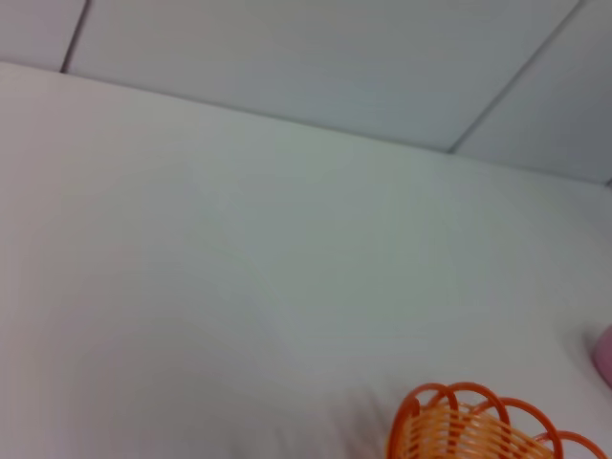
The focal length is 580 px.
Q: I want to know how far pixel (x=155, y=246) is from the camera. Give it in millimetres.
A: Around 276 mm.
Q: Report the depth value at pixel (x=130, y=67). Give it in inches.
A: Estimated at 13.8 in.
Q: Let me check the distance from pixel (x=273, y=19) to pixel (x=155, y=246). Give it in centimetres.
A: About 17.5 cm.
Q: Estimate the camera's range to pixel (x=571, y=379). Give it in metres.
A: I'd estimate 0.389 m.
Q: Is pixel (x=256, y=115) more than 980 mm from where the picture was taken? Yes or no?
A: no
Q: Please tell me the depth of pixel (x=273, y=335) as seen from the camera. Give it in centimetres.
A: Around 27.4 cm.
